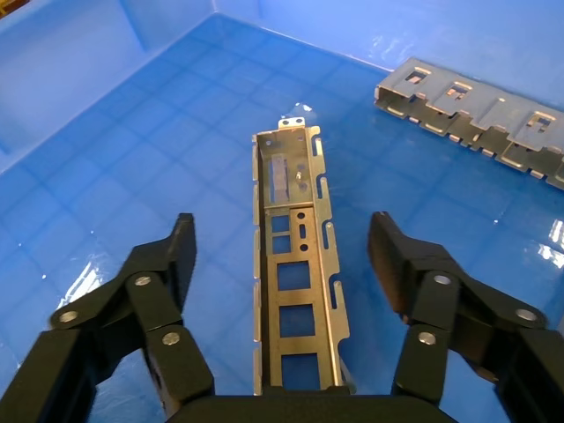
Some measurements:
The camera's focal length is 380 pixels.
Prompt: Estimate the true distance between point 415,211 and point 68,181. Use metres.
Response: 0.208m

Prompt: Estimate how far point 14,206 lies from point 360,100 in the physical scene. Use metres.
Response: 0.227m

Prompt: Estimate the camera's range to point 434,126. Use metres.
Response: 0.216m

